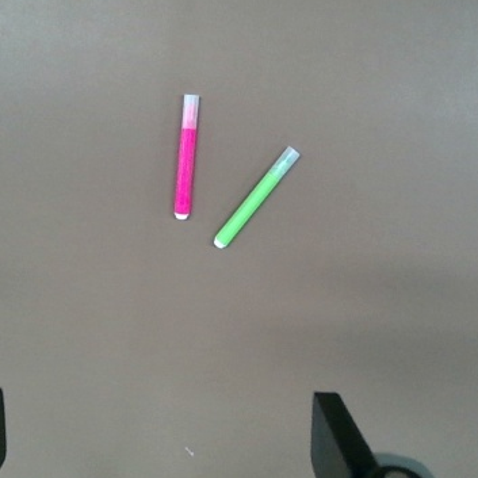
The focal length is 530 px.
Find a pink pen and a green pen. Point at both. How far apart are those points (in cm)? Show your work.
Pink pen: at (190, 100), depth ≈ 55.0 cm
Green pen: at (274, 175), depth ≈ 55.8 cm
Gap in the image plane ≈ 11.8 cm
Depth gap = 55.8 − 55.0 = 0.8 cm
Straight-line distance = √(gap in the image plane² + depth gap²) = √(11.8² + 0.8²) = 11.8 cm
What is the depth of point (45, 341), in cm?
61.1
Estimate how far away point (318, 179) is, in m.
0.568
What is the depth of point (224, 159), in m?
0.567
